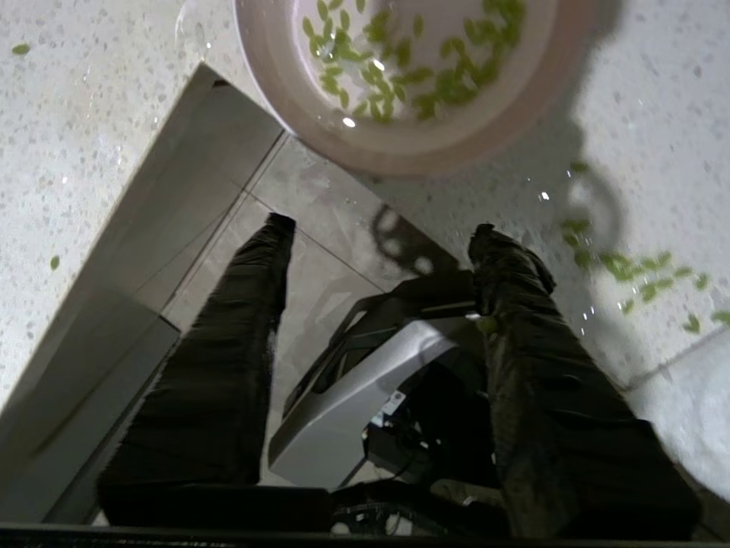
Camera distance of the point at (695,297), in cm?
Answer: 26.6 cm.
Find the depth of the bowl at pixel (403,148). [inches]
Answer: Around 9.9 in.
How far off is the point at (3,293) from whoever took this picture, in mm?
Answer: 287 mm from the camera.
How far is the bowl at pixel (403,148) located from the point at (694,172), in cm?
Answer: About 13.5 cm.
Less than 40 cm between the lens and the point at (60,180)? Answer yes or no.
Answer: Yes
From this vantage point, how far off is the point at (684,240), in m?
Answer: Depth: 0.256 m.
